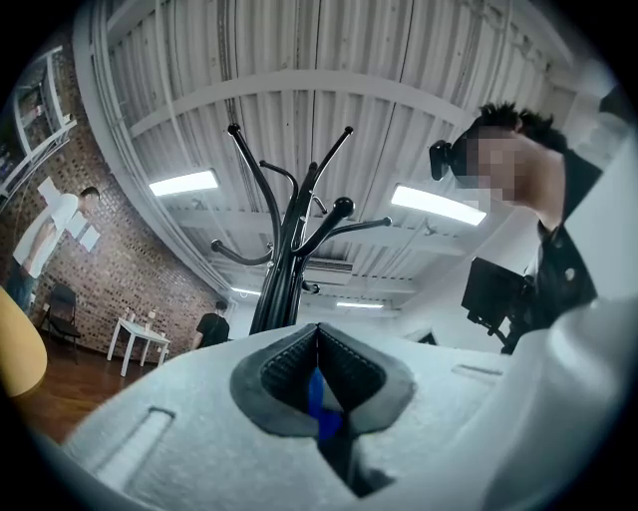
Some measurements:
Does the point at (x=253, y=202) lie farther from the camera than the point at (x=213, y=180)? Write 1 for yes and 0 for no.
1
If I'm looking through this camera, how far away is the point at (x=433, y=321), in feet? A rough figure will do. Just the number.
9
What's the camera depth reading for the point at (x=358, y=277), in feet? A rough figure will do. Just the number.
12
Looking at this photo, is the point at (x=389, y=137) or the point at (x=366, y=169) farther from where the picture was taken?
point at (x=366, y=169)
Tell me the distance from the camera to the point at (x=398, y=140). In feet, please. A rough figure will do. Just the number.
4
